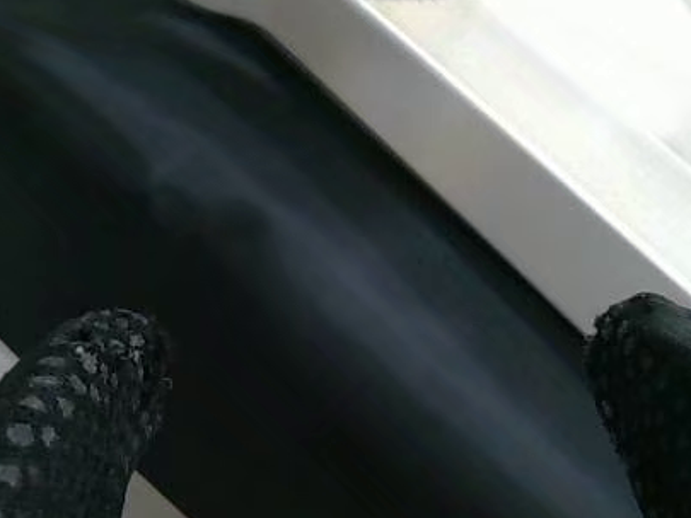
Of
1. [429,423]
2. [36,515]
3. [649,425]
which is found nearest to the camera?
[36,515]

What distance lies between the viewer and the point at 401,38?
0.232 meters

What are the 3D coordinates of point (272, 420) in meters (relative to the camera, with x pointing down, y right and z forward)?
(0.050, -0.023, 0.210)

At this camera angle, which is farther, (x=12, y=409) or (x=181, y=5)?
(x=181, y=5)

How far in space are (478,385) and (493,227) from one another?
0.056 metres

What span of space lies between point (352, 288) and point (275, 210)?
0.035 m

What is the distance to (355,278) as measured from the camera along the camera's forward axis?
0.723 feet

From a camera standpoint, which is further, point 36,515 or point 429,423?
point 429,423

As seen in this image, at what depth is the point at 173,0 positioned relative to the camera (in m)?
0.276

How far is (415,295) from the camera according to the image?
224mm

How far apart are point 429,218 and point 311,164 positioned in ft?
0.149

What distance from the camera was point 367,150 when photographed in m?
0.255

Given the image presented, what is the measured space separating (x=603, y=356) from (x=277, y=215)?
14.0 cm

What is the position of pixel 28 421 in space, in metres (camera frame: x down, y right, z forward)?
(0.016, -0.030, 0.064)

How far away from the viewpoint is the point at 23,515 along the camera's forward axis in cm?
5.7

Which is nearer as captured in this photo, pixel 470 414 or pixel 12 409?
pixel 12 409

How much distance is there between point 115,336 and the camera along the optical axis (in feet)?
0.286

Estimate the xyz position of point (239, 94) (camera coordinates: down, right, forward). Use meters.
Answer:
(-0.059, -0.038, 0.251)

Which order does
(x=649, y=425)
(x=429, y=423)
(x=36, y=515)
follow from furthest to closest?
(x=429, y=423) > (x=649, y=425) > (x=36, y=515)

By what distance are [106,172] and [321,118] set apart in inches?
3.21

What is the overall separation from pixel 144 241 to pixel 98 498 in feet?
0.495

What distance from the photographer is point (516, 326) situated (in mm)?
230

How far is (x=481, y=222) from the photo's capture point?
9.39 inches
